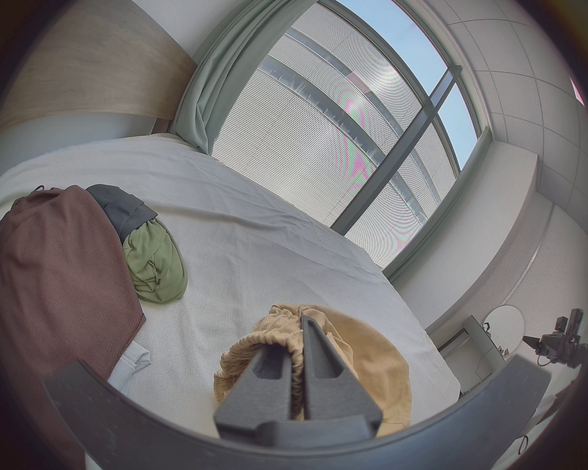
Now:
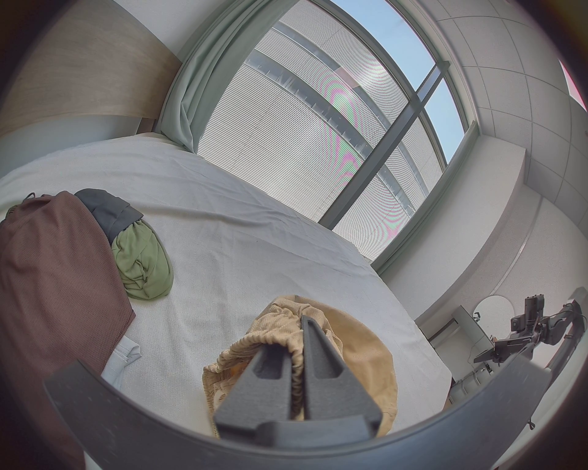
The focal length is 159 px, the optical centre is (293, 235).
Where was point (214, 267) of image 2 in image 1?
[229, 271]
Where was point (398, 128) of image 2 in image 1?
[412, 133]
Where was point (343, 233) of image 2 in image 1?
[355, 240]
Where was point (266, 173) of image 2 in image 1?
[279, 176]
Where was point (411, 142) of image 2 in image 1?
[423, 148]
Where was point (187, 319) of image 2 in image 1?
[201, 325]
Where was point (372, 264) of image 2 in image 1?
[383, 272]
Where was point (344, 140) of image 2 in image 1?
[356, 145]
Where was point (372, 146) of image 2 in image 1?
[384, 152]
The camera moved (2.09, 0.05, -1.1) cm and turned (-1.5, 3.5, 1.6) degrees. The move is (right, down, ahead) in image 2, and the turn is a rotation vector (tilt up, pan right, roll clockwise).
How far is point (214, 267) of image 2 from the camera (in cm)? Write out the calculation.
Match in image 1: (229, 271)
Lens distortion: too large to triangulate
Depth by eye ≈ 31.6 cm
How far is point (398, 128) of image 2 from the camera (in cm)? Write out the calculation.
Match in image 1: (412, 133)
Lens distortion: too large to triangulate
Depth by eye ≈ 113.9 cm
